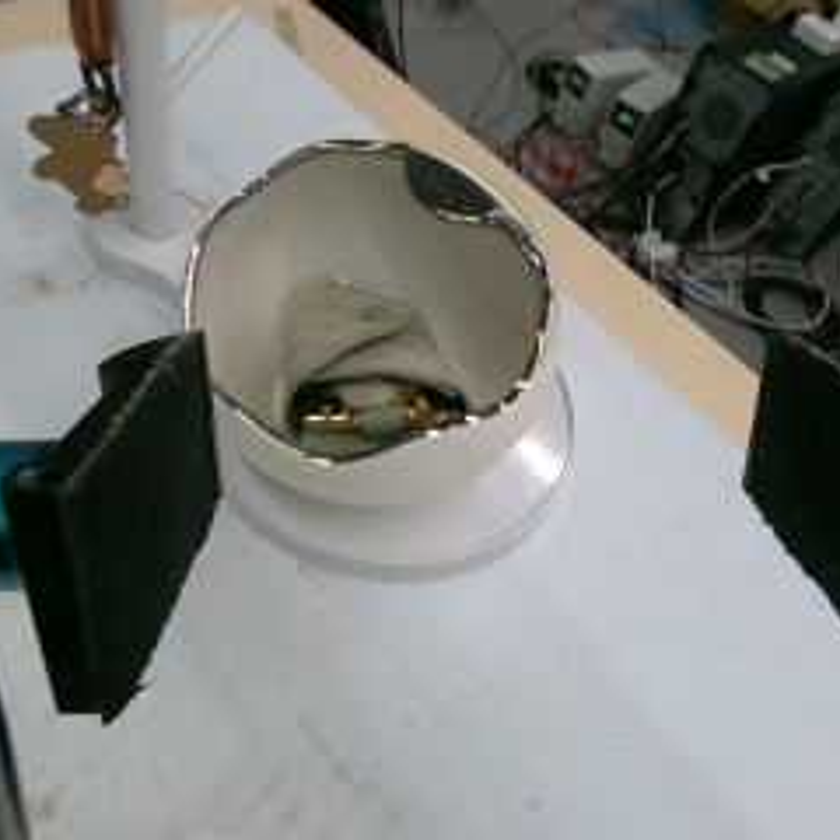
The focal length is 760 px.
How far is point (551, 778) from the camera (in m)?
0.27
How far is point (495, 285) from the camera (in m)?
0.27
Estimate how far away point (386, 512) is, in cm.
29.9
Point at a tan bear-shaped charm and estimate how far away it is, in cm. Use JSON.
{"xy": [82, 166], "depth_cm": 33.1}
